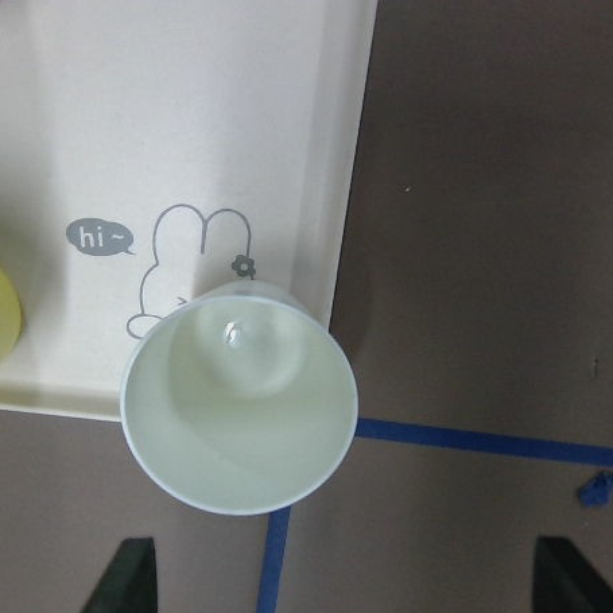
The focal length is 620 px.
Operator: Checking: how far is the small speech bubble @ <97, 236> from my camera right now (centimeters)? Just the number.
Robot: 27.0
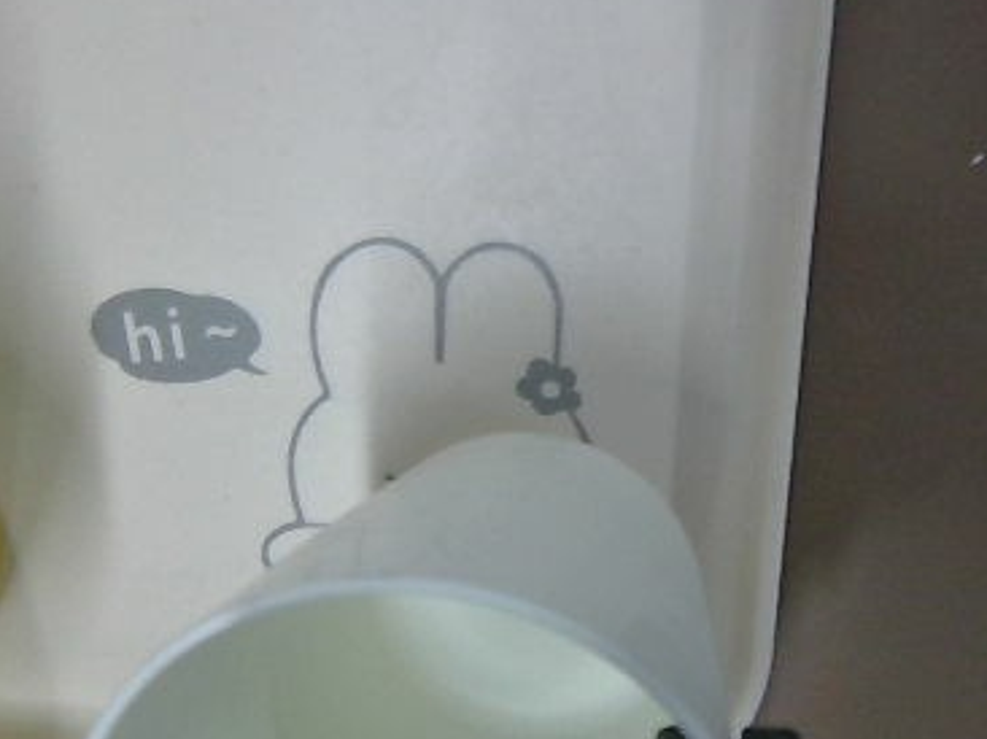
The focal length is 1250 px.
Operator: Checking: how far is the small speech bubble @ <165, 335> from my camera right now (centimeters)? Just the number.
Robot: 21.0
